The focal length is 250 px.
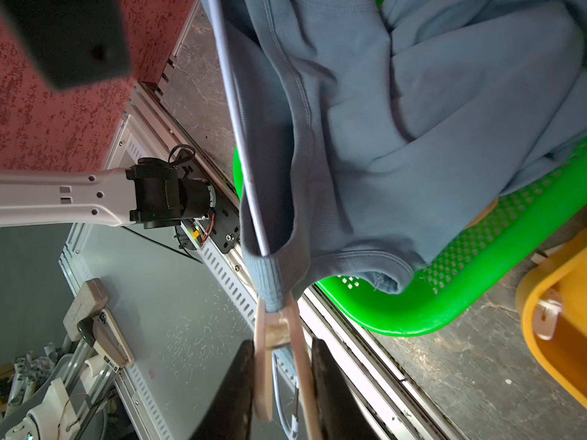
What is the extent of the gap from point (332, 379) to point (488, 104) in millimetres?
216

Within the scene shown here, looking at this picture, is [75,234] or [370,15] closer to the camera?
[370,15]

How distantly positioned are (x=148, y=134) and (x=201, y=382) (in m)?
0.487

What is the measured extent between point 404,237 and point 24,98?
2.121ft

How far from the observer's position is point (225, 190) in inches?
16.76

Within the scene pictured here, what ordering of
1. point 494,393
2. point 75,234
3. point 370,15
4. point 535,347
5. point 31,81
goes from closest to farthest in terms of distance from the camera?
point 535,347
point 370,15
point 494,393
point 31,81
point 75,234

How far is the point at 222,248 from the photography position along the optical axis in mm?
425

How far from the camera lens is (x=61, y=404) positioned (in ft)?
2.190

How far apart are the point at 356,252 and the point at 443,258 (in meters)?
0.081

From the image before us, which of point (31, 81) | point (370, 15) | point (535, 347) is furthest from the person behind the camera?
point (31, 81)

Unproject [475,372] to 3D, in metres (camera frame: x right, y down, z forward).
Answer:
(0.200, 0.157, 0.286)

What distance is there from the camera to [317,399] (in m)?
0.078

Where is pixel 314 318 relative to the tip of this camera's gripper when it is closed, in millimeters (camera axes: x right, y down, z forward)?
(34, 85, 269)

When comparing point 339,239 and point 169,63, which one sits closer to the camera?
point 339,239

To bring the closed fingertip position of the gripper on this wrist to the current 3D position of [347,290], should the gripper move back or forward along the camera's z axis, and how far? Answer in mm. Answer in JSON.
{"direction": "forward", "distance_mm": 156}

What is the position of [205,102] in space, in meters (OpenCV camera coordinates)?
(-0.160, -0.198, 0.434)

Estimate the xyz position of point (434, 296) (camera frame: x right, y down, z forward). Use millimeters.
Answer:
(121, 62, 222)

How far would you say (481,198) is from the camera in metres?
0.201

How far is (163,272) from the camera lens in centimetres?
51.0

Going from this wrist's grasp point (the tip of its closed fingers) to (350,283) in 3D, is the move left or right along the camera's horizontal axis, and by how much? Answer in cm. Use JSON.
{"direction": "right", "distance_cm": 6.3}

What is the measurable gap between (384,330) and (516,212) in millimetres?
136

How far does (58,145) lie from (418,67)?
67.3 cm

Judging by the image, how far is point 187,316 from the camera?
0.484 m

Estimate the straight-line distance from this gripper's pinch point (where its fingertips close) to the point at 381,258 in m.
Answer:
0.168

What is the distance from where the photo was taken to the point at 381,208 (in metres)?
0.237

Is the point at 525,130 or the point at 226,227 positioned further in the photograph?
the point at 226,227

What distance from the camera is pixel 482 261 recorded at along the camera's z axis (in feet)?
0.654
